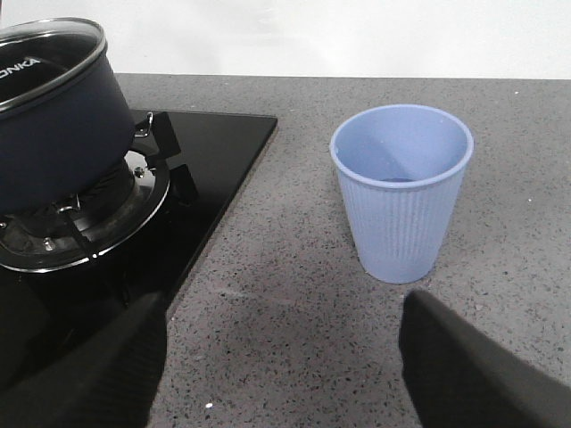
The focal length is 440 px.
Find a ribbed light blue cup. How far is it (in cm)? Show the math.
Position in the image: (401, 155)
Opposite edges: (362, 265), (415, 105)
Size in pixels = sqrt((415 - 362)^2 + (265 - 105)^2) = 169 px
Actual size: about 11.8 cm
Depth = focal length * actual size / size in pixels = 440 * 11.8 / 169 = 30.7 cm
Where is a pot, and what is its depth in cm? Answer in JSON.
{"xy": [66, 120], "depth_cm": 31.5}
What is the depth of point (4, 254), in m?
0.385
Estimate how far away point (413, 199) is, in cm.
24.4
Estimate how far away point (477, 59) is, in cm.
50.0
